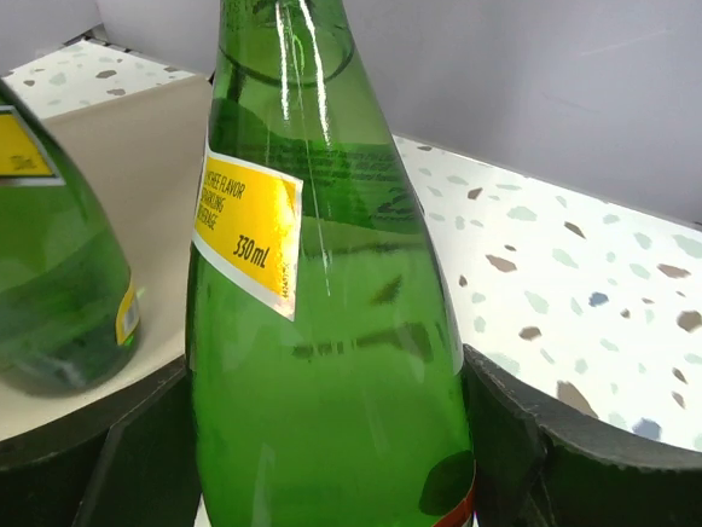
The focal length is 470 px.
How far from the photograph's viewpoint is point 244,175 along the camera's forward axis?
0.09 metres

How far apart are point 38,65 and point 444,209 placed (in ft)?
1.38

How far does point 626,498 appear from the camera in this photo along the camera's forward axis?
0.171 ft

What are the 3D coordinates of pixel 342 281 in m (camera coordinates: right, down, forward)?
(-0.002, 0.003, 0.089)

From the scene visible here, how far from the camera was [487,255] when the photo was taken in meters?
0.32

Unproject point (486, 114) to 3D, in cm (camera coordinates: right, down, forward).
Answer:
(12.1, -13.3, 41.8)

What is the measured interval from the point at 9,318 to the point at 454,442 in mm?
156

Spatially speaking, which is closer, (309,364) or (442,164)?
(309,364)

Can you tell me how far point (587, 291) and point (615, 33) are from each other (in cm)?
19.5

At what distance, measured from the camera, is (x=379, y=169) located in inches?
3.69

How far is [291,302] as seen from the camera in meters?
0.09

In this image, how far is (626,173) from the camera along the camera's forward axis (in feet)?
1.28

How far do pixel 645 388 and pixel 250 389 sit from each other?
244 mm

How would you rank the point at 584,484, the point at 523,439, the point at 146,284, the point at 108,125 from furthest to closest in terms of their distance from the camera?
the point at 108,125, the point at 146,284, the point at 523,439, the point at 584,484

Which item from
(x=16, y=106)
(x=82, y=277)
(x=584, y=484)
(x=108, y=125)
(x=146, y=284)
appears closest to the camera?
(x=584, y=484)

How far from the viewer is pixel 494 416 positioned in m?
0.10

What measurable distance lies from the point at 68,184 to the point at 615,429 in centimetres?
17.3

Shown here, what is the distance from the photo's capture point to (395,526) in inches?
3.64

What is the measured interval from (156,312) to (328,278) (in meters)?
0.18

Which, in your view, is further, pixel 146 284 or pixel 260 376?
pixel 146 284

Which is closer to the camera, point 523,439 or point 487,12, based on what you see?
point 523,439

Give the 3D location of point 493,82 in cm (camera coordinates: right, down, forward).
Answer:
(12.2, -15.4, 40.0)

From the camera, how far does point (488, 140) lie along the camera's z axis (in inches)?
16.92
